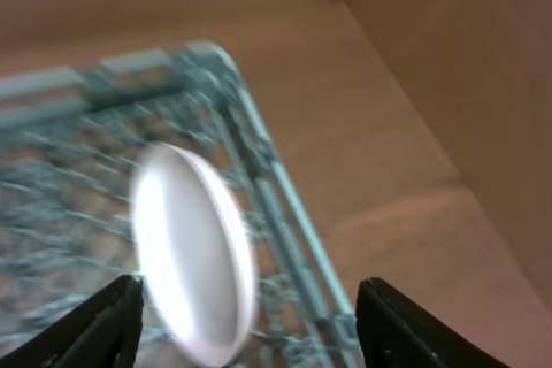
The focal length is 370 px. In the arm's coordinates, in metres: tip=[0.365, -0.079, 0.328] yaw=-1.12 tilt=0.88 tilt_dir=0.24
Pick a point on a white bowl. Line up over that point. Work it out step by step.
White bowl: pixel (197, 263)
Spot straight below the gripper: (175, 318)
Gap right in the image ≈ 0.012 m
Gap up in the image ≈ 0.044 m
Image right, in the arm's axes = (cos(yaw), sin(yaw)) = (cos(-1.12), sin(-1.12)) = (0.436, -0.900)
Image up, in the arm's axes = (-sin(yaw), cos(yaw)) = (0.900, 0.436)
Move = gap right * image right + gap up * image up = 0.012 * (0.436, -0.900) + 0.044 * (0.900, 0.436) = (0.045, 0.008) m
New position = tip + move = (0.365, -0.079) + (0.045, 0.008) = (0.410, -0.071) m
Distance to move = sqrt(0.045^2 + 0.008^2) = 0.046 m
Lined up before moving (within 0.02 m)? 0.046 >= 0.02, so no
